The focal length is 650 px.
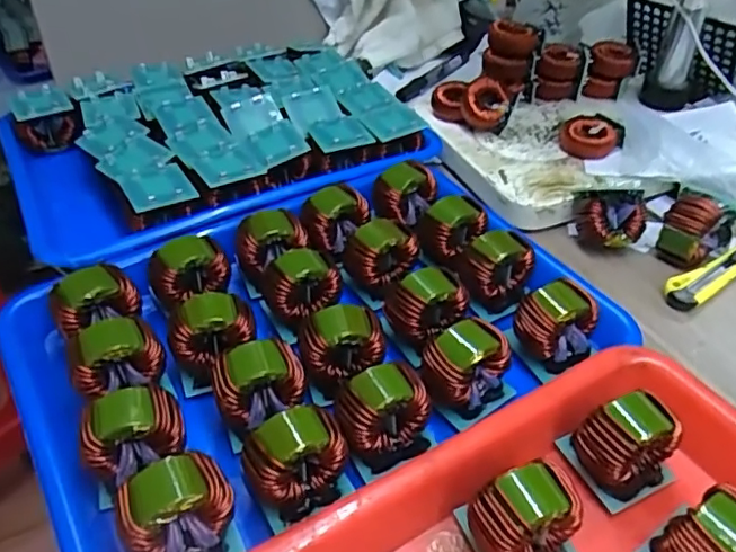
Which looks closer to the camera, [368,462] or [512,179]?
[368,462]

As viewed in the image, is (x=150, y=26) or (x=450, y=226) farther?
(x=150, y=26)

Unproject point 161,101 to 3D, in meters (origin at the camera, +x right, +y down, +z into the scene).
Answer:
(-0.182, -0.154, 0.577)

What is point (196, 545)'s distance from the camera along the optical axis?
0.976 ft

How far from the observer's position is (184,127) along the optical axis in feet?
1.801

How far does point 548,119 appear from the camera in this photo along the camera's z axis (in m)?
0.606

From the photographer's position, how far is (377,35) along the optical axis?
728 millimetres

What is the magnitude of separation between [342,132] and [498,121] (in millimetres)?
140

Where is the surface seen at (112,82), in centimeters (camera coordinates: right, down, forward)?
(-23.3, -17.6, 59.6)

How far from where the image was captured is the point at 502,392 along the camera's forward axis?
1.229ft

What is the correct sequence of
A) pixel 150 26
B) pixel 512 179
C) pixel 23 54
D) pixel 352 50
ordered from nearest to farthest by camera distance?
pixel 512 179, pixel 352 50, pixel 150 26, pixel 23 54

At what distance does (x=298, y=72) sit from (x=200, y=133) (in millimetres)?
139

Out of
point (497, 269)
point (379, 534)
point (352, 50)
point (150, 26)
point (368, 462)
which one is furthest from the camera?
point (150, 26)

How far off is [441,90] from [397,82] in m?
0.136

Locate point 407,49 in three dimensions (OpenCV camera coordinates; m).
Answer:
(0.045, -0.259, 0.735)

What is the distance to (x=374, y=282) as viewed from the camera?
0.431m

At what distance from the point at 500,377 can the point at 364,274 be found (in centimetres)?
11.4

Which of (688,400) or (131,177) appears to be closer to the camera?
(688,400)

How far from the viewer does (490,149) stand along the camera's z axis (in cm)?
56.3

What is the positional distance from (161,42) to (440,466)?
73.2cm

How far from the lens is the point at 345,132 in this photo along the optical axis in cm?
54.5

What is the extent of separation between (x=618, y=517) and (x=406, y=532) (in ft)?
0.360

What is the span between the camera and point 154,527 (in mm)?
279
